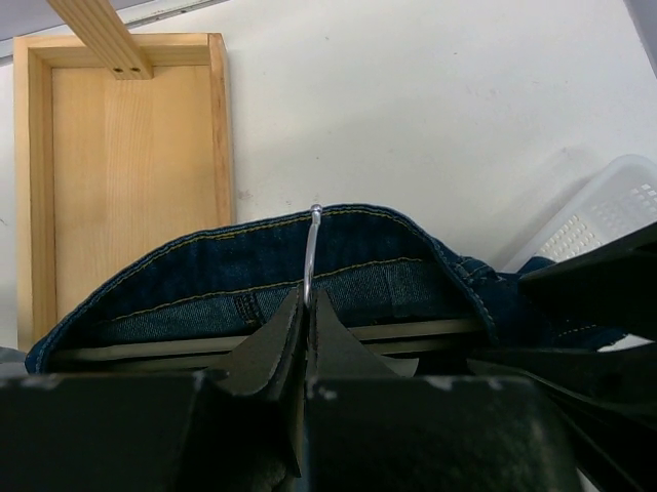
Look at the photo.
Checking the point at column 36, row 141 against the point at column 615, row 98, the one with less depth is the point at column 36, row 141.
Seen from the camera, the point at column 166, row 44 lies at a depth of four hundred sixty-one millimetres.
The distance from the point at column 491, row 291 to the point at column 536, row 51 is five hundred thirty-eight millimetres.
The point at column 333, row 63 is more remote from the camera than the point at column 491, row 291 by three hundred forty-seven millimetres.
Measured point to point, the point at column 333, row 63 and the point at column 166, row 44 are two hundred seven millimetres apart.
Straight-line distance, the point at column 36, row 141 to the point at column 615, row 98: seven hundred sixty-six millimetres.
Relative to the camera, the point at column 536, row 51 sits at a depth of five hundred seventy-one millimetres.
